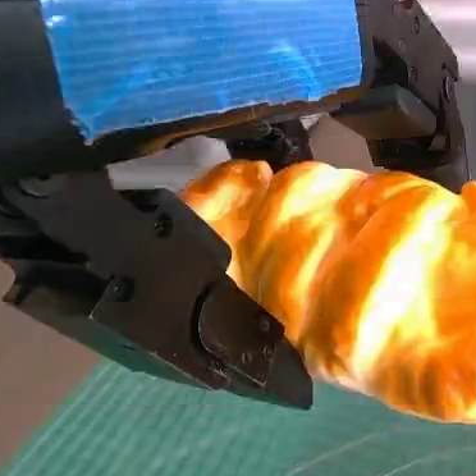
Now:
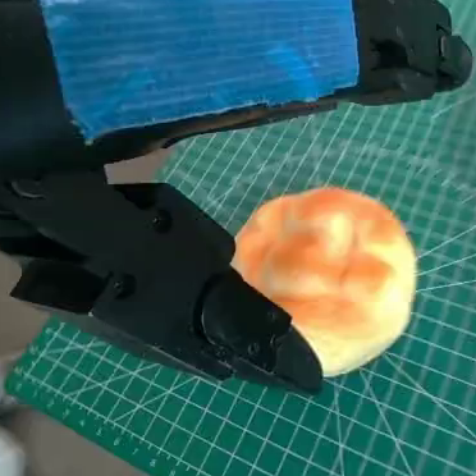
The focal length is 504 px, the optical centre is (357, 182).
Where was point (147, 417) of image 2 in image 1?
out of view
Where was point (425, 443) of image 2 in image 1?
out of view
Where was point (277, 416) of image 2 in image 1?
out of view
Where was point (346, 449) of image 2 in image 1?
out of view
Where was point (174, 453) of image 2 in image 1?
out of view
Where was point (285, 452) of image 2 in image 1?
out of view
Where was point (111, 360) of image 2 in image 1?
out of view
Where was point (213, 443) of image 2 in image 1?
out of view
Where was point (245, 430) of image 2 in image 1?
out of view
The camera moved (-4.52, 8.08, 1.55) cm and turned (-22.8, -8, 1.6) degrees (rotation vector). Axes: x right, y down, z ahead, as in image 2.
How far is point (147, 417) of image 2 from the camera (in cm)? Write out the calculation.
In image 1: out of view, so can't triangulate
Depth by eye ≈ 20.4 cm
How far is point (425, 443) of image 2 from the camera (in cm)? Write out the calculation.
In image 1: out of view, so can't triangulate
Depth by eye ≈ 18.4 cm
